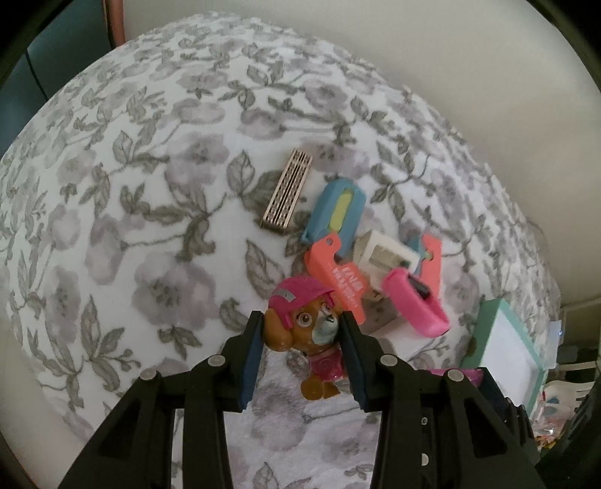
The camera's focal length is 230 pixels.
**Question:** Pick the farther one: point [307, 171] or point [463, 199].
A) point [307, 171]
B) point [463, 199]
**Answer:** B) point [463, 199]

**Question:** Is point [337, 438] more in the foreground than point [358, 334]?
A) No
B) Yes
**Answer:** A) No

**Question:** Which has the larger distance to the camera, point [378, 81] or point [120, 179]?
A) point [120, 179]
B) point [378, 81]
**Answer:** B) point [378, 81]

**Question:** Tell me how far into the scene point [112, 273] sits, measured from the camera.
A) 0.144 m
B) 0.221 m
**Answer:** A) 0.144 m

